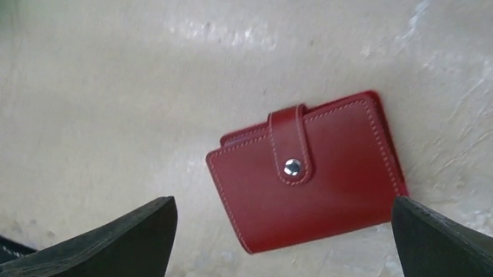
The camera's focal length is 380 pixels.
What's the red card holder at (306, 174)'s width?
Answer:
~10.6 cm
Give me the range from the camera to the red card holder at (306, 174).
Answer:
~21.2 cm
